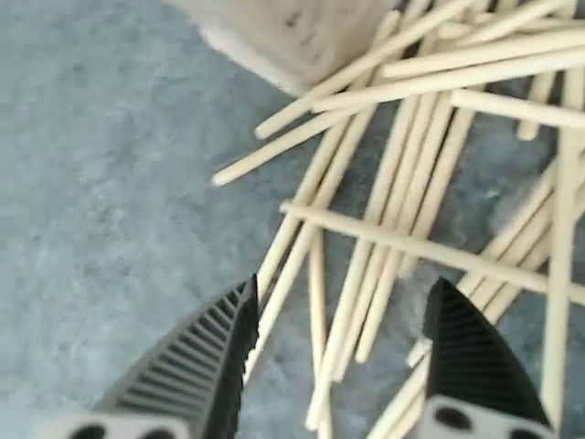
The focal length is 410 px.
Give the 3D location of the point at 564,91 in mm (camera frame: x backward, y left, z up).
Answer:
(-137, -90, 43)

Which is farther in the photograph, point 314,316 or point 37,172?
point 37,172

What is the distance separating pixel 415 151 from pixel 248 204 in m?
0.071

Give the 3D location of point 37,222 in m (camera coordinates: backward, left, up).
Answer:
(-0.211, 0.129, -0.001)

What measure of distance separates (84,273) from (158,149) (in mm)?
74

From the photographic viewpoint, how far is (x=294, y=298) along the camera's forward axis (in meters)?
0.173

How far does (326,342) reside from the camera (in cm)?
16.8

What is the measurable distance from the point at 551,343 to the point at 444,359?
0.226ft

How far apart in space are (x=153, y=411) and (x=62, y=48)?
7.42 inches

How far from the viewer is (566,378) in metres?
0.146

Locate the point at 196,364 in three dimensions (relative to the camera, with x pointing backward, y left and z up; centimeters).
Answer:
(-9.2, 2.1, -3.2)

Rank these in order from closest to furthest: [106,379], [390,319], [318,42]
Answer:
[318,42], [390,319], [106,379]

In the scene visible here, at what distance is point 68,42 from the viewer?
0.198 metres

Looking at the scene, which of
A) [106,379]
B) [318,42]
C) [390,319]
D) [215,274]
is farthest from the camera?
[106,379]

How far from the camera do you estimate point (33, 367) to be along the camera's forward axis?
219mm

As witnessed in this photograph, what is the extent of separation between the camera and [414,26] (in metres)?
0.143

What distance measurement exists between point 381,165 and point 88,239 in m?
0.144

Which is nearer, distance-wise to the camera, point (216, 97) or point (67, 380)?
point (216, 97)

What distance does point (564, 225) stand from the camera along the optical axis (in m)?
0.136

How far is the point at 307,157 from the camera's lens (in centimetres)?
16.8

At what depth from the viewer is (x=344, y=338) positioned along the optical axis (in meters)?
0.164

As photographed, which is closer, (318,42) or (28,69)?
(318,42)

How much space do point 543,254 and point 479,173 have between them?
0.035 m
